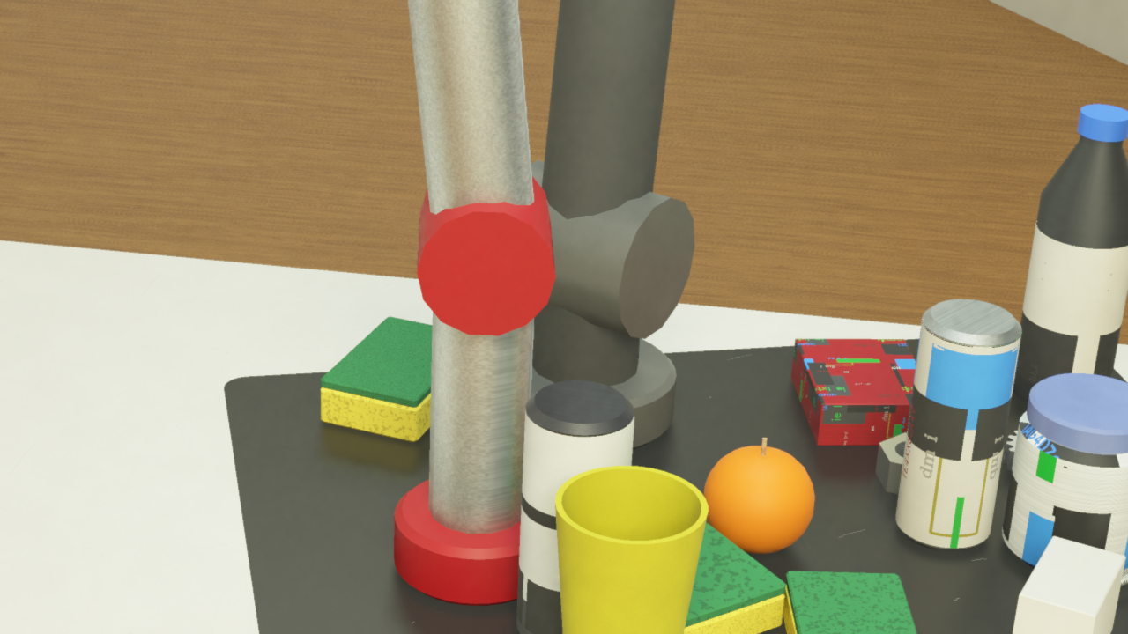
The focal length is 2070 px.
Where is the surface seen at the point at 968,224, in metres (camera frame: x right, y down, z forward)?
(0.757, -0.174, 3.876)

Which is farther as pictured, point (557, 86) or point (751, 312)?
point (751, 312)

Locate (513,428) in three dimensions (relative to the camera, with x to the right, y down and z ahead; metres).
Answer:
(-0.026, 0.057, 1.057)

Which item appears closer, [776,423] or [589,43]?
[589,43]

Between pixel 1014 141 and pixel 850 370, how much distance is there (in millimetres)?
3132

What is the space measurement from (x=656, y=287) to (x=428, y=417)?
0.159 meters

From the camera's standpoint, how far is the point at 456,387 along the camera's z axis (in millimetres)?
1044

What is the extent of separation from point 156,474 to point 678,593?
14.61 inches

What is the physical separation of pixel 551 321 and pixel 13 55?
3528mm

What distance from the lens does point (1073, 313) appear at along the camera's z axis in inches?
50.23

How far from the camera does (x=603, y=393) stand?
101.2 centimetres

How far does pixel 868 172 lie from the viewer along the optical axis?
4096mm

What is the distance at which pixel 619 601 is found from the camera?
945 millimetres

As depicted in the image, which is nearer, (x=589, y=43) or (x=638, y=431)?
(x=589, y=43)

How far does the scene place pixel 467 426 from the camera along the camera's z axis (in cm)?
105.0

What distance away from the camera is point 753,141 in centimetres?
422.5

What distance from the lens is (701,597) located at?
3.438ft
